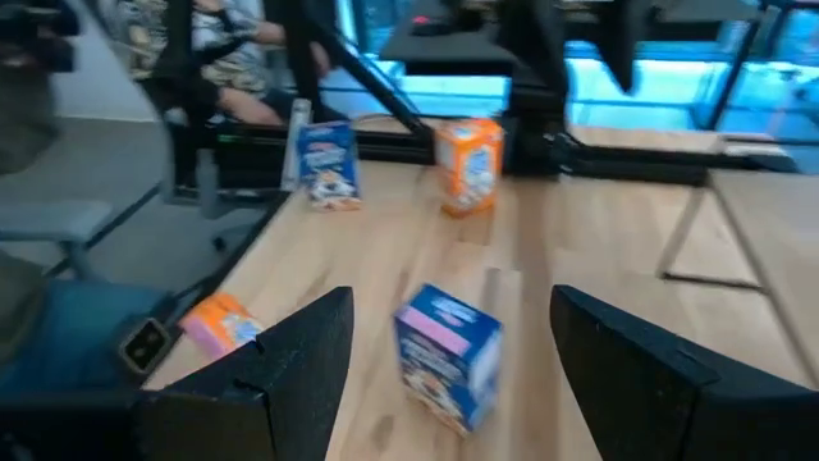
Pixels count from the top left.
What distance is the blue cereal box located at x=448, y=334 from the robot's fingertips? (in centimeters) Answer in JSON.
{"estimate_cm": 19.6}
